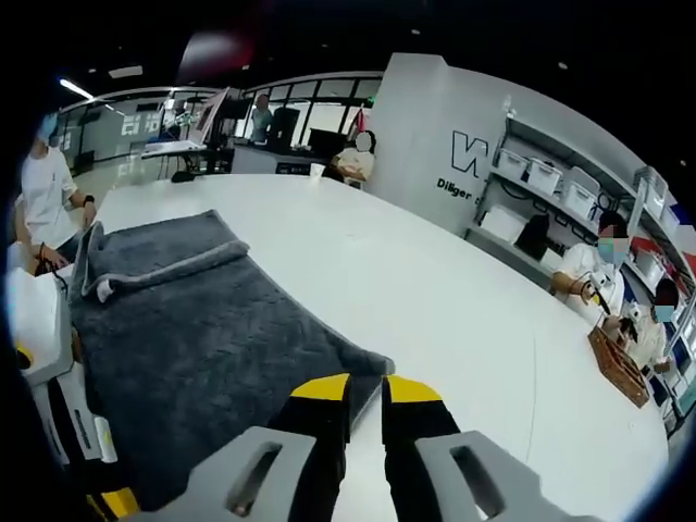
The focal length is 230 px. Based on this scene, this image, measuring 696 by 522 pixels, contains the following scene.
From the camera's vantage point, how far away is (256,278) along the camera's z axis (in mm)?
300

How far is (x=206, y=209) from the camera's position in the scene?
460 millimetres

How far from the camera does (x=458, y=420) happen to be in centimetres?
19.4

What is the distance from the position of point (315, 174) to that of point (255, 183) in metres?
0.39

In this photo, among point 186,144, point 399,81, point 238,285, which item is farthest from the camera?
point 399,81

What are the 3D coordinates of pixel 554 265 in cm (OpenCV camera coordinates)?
(189.9, -5.4, 165.8)

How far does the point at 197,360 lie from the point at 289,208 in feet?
1.71

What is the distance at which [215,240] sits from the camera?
33.9cm

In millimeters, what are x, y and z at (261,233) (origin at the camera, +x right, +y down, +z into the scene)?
(-202, -78, 436)

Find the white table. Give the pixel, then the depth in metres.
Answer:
[435,294], 0.426 metres

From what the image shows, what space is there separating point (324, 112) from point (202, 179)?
163.22 inches

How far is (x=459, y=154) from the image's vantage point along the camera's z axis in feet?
7.46

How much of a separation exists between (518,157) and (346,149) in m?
1.88

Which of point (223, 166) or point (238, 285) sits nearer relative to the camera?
point (238, 285)

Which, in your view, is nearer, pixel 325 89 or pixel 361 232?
pixel 361 232

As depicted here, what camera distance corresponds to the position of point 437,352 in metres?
0.29

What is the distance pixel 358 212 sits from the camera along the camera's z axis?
76.6cm

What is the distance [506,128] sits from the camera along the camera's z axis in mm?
1570
